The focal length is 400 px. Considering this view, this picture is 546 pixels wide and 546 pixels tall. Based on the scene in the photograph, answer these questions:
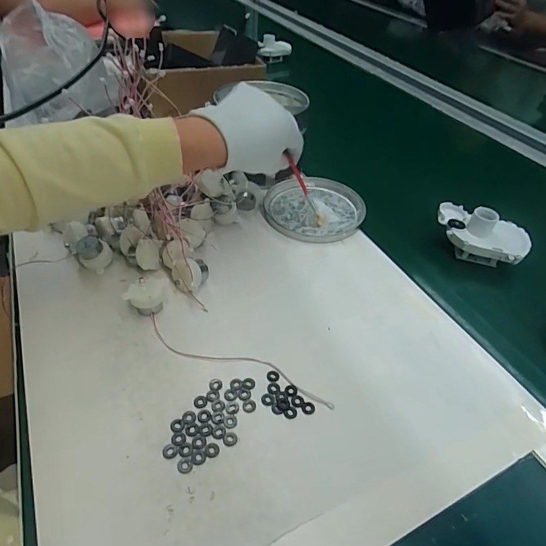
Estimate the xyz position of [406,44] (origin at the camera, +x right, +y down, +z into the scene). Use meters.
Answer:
(0.532, -0.911, 1.603)

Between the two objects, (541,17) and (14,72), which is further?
(541,17)

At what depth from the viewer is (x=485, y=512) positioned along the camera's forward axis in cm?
27.8

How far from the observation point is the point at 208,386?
334mm

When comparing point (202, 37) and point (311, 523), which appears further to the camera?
point (202, 37)

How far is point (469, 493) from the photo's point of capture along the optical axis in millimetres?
286

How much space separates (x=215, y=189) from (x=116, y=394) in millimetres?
258

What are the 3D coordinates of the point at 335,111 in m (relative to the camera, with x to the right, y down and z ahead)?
(0.161, -0.413, 1.025)

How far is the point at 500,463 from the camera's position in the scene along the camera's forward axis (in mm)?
302

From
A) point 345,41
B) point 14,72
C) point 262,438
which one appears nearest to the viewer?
point 262,438

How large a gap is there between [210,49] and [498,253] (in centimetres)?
57.6

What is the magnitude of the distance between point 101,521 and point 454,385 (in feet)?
0.95

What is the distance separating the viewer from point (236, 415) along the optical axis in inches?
12.54

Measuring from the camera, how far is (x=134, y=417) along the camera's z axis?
12.23 inches

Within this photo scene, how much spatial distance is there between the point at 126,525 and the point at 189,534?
0.04 m

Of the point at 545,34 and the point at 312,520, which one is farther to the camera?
the point at 545,34

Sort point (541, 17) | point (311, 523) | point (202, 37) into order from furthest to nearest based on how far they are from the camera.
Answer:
point (541, 17) > point (202, 37) > point (311, 523)

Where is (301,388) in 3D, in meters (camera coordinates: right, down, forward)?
(0.024, 0.097, 0.338)

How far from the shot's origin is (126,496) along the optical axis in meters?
0.27

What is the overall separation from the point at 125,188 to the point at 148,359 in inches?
5.80

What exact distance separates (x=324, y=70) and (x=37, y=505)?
1.03 m

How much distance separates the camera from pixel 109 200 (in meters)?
0.34

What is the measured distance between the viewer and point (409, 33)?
1595mm
